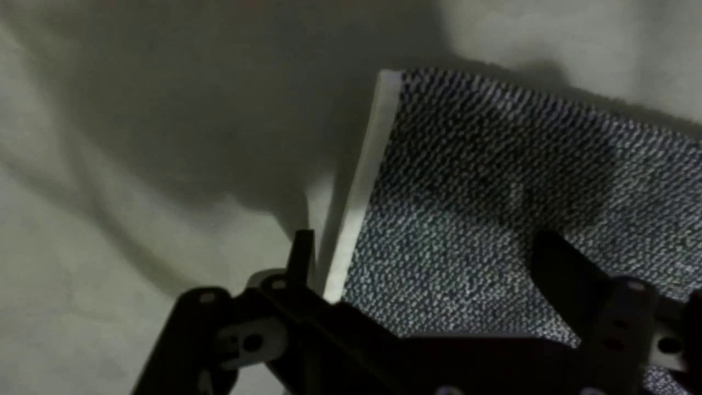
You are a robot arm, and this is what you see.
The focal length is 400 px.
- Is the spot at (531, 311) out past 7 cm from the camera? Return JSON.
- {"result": true}
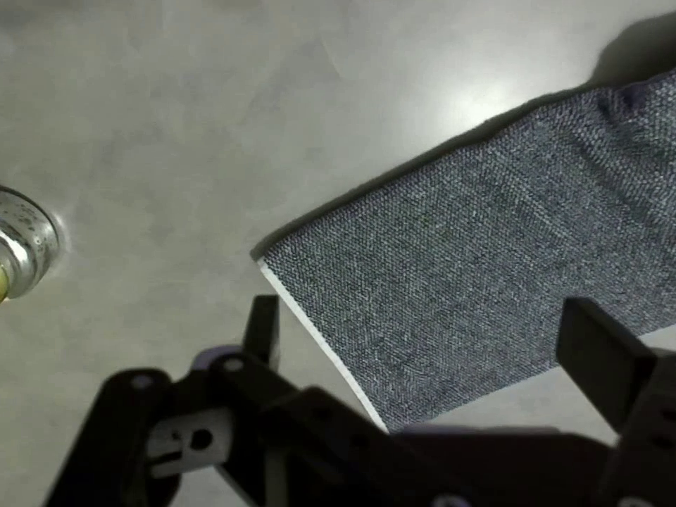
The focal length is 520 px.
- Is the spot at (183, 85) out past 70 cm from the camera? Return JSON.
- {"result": false}
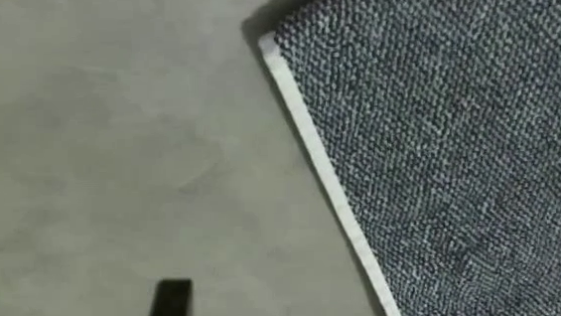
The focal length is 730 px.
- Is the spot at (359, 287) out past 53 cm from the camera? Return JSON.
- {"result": false}
